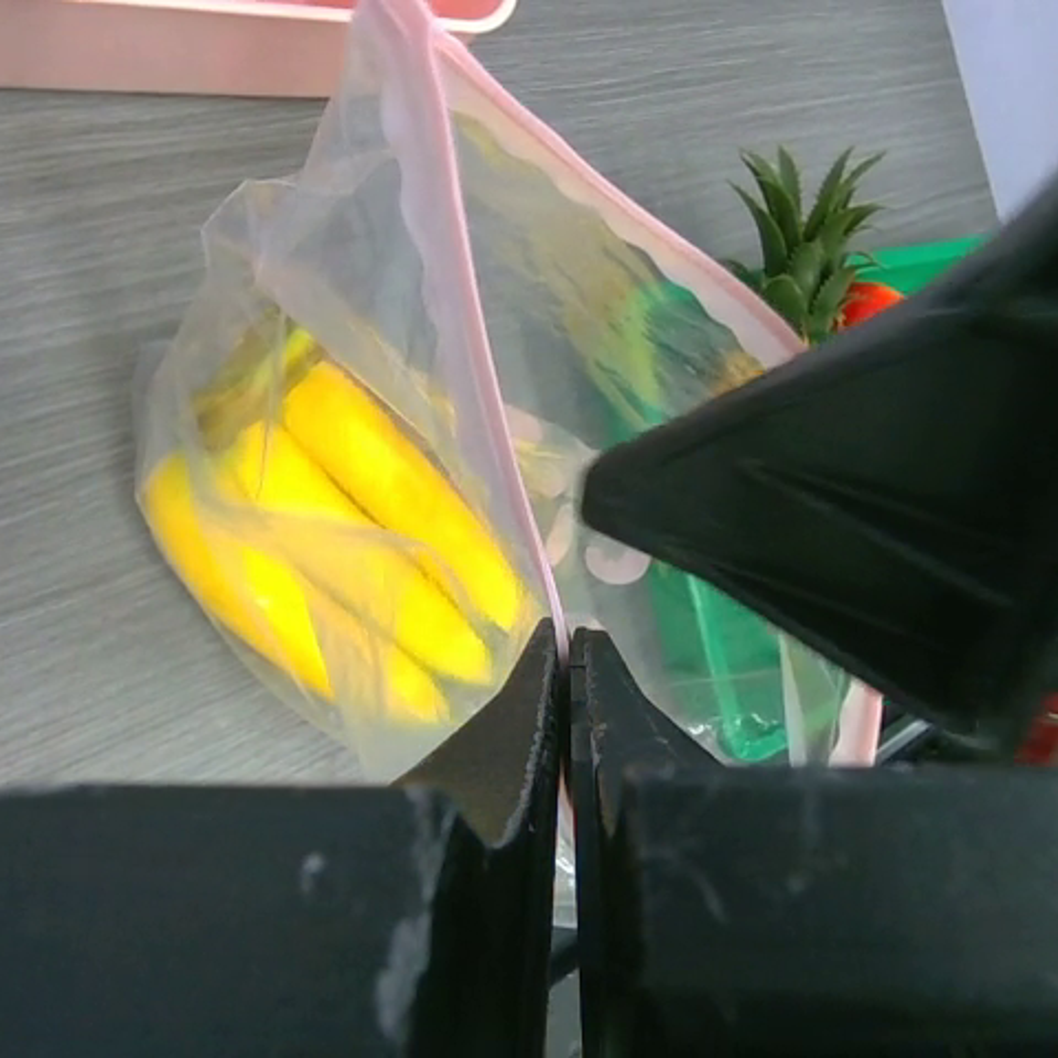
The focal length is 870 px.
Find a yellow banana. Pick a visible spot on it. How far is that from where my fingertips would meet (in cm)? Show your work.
Where the fingertips would meet: pixel (573, 640), depth ≈ 14.9 cm
Yellow banana: pixel (250, 589), depth ≈ 34.0 cm
Ahead = object depth - fingertip depth = 34.0 - 14.9 = 19.1 cm
Right of the fingertips ≈ -13.2 cm
Down from the fingertips ≈ 0.4 cm
Total distance = sqrt(ahead^2 + right^2 + down^2) = sqrt(19.1^2 + (-13.2)^2 + 0.4^2) = 23.2 cm
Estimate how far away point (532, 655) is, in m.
0.126
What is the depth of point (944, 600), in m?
0.131
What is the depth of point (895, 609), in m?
0.137
